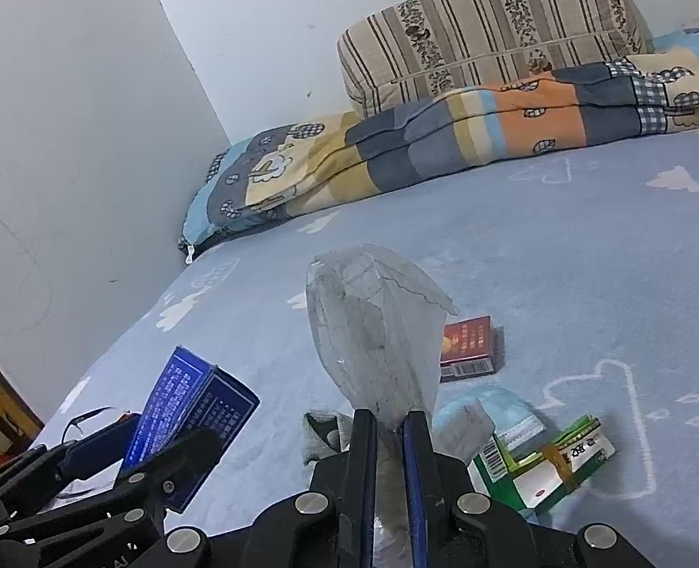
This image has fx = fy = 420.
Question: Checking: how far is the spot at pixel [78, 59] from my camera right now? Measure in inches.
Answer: 33.8 inches

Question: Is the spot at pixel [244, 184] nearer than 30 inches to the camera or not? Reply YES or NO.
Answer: NO

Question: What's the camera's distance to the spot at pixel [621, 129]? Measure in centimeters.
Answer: 63.6 centimeters

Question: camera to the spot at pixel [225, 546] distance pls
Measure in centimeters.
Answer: 6.4 centimeters

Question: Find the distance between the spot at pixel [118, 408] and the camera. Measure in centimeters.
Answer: 58.2 centimeters

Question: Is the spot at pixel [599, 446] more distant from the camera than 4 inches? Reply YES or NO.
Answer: YES

